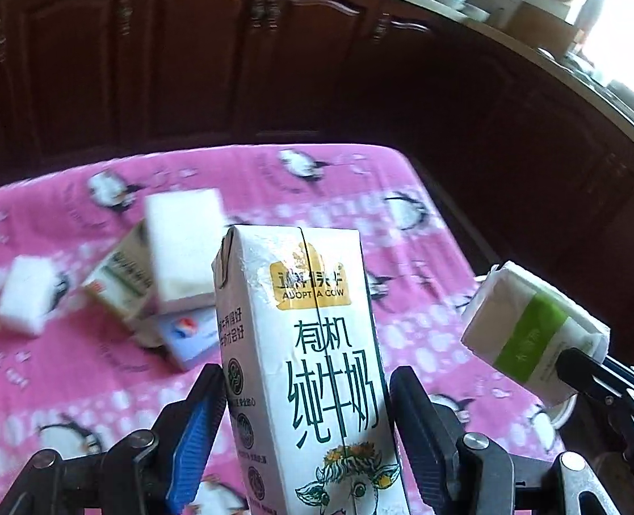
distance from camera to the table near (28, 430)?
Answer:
About 163 mm from the camera.
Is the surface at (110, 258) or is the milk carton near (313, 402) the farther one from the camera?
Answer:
The surface at (110, 258) lies farther out.
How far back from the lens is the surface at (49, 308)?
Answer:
Roughly 228 mm.
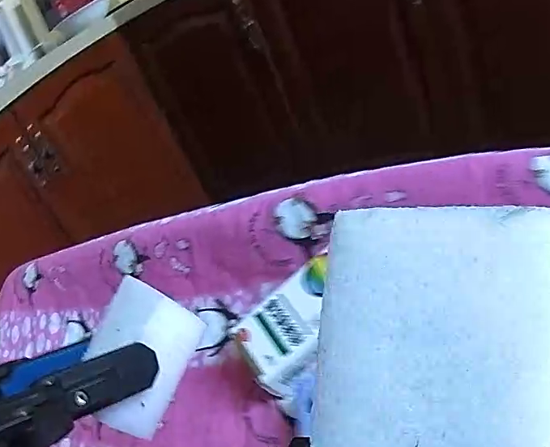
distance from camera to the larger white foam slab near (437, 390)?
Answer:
About 93 mm from the camera.
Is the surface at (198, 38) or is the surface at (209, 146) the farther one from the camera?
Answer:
The surface at (209, 146) lies farther out.
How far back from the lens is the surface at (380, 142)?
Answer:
Roughly 1292 mm.
